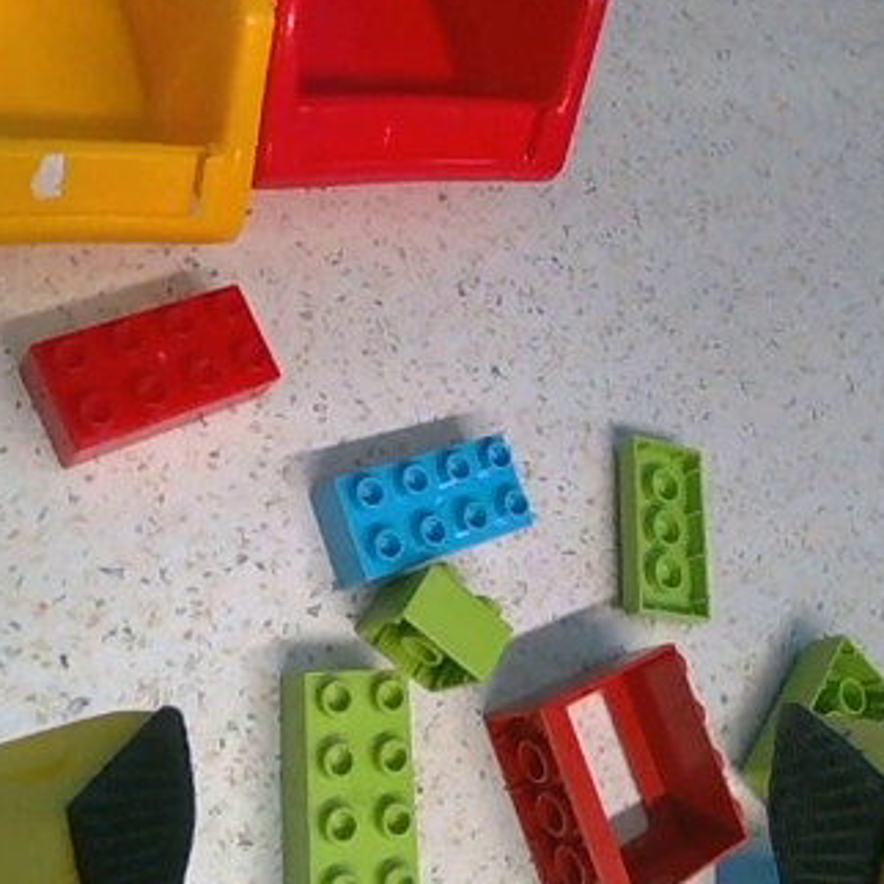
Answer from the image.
If the lime green brick located at x=350, y=794 and the red brick located at x=149, y=371 traded places in a tray, with the lime green brick located at x=350, y=794 moving to where the red brick located at x=149, y=371 is, which way in the image would the lime green brick located at x=350, y=794 move, right or left?
=> left
Suppose someone at the camera is told the red brick located at x=149, y=371 is rightward of the narrow green brick located at x=665, y=525. Were they told the truth?
=> no
If this photo were flipped left-to-right, would the narrow green brick located at x=665, y=525 be to the left or right of the small tilted green brick located at x=435, y=624?
=> left
If objects were handed over in order from the top of the image to the bottom, which of the lime green brick located at x=350, y=794 or the narrow green brick located at x=665, y=525 would be handed over last?
=> the lime green brick
